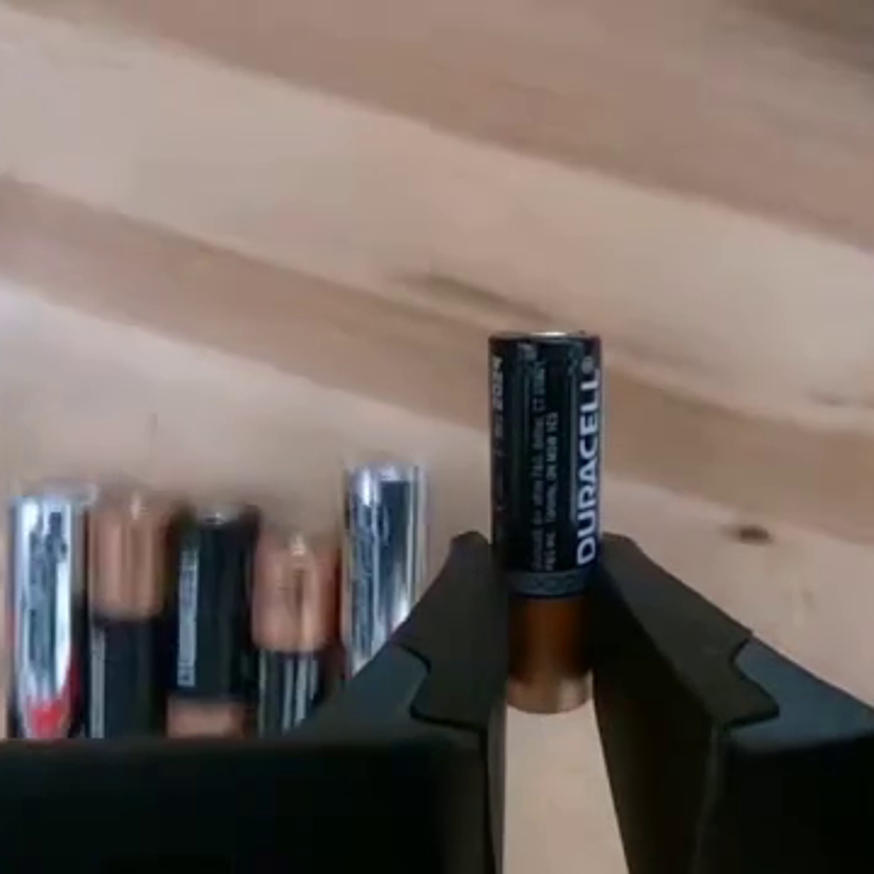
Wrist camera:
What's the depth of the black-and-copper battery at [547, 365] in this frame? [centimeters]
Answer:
Roughly 9.5 centimeters.
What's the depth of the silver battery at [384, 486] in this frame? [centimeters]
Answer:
Roughly 12.3 centimeters.
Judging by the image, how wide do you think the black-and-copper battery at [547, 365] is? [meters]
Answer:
Roughly 0.013 meters.
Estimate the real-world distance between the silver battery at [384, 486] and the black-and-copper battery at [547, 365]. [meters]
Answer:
Roughly 0.039 meters.
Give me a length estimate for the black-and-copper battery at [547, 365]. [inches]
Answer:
Roughly 1.9 inches.
